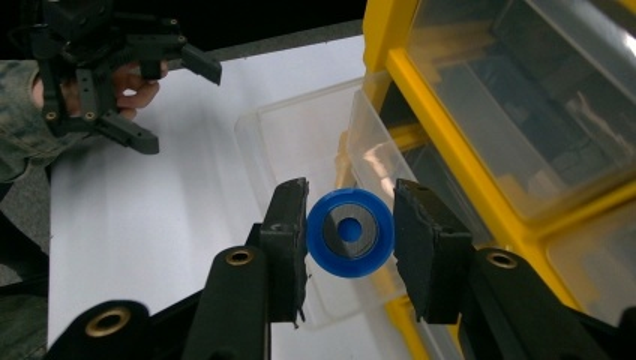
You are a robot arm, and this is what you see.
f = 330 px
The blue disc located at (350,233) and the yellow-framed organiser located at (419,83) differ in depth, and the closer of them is the blue disc.
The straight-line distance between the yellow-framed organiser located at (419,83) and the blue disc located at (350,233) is 12.1 cm.
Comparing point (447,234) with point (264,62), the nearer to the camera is point (447,234).
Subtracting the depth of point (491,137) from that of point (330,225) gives -5.6 cm.
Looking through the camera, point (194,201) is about 36.6 cm away.
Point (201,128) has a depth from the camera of 41.3 cm.
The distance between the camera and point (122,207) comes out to 35.7 cm.
